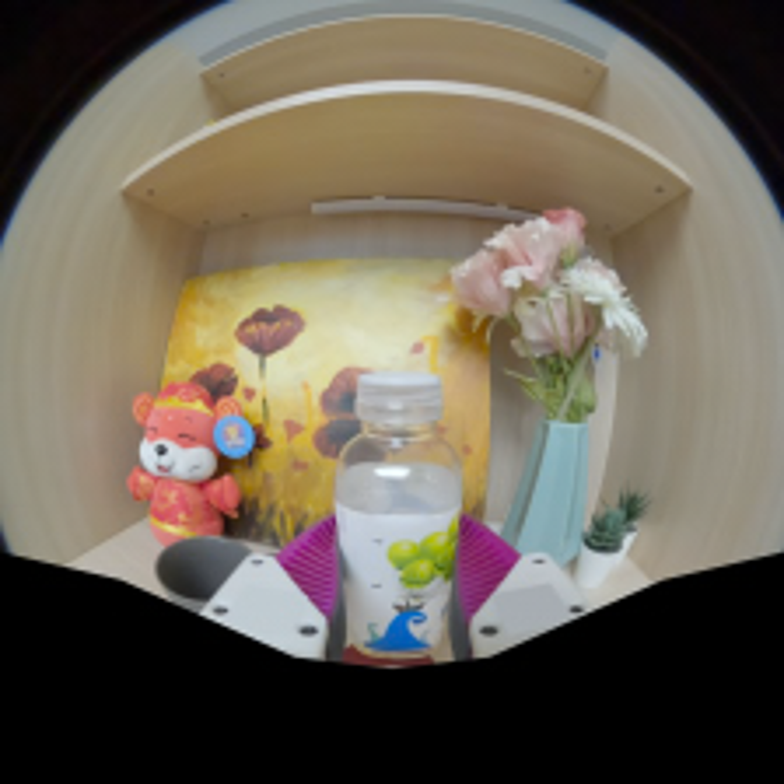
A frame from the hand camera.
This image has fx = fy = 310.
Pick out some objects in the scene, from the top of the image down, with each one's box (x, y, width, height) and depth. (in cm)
pink and white flower: [486, 217, 78, 73]; 22.5 cm
pink and white flower: [452, 248, 59, 70]; 26.6 cm
yellow flower painting: [161, 259, 329, 287]; 38.3 cm
pink and white flower: [511, 294, 84, 63]; 26.4 cm
red plush toy: [126, 382, 116, 164]; 27.2 cm
light blue vase: [500, 420, 88, 147]; 27.8 cm
small potted succulent: [574, 490, 77, 98]; 25.5 cm
gray cup: [154, 536, 98, 76]; 17.9 cm

